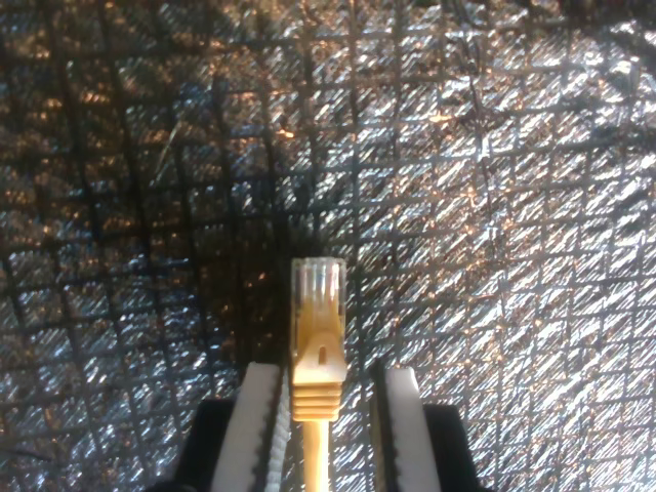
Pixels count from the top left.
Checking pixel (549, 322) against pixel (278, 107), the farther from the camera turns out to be pixel (549, 322).
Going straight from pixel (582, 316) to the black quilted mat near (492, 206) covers 41 millimeters.
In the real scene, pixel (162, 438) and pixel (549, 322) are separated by 99 millimeters, point to point.
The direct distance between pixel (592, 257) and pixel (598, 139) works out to 30 millimeters.
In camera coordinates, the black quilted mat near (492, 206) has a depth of 143 millimeters.
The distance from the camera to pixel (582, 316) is 160 millimeters.
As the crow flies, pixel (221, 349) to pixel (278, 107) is 56 millimeters.
